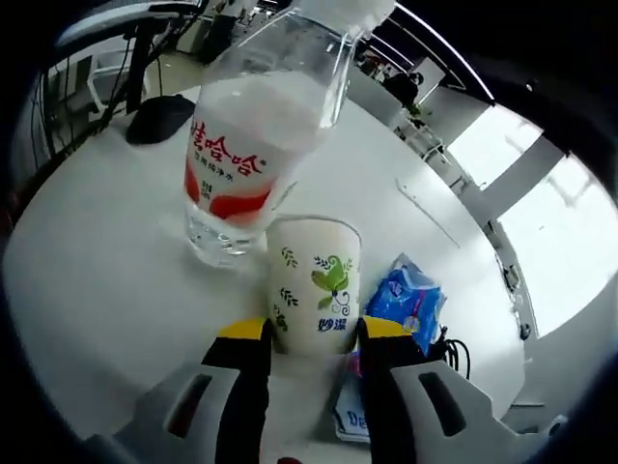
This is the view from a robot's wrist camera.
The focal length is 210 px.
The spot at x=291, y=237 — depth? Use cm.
~9.7 cm.

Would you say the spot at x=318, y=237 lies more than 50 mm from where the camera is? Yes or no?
Yes.

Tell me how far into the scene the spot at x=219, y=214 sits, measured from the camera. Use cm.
~8.4 cm.

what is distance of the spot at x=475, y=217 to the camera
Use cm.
~130.9 cm.

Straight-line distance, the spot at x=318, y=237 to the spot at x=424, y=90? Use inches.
~244.7 in.

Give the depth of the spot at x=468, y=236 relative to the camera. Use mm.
~649 mm.

